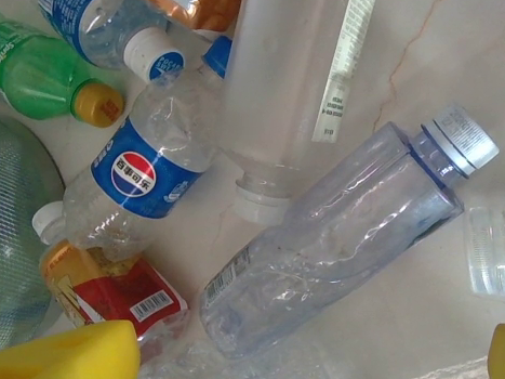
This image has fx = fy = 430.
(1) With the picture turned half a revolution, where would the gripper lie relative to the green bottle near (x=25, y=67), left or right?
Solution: Left
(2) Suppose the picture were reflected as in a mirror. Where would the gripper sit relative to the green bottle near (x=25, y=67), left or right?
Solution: Left
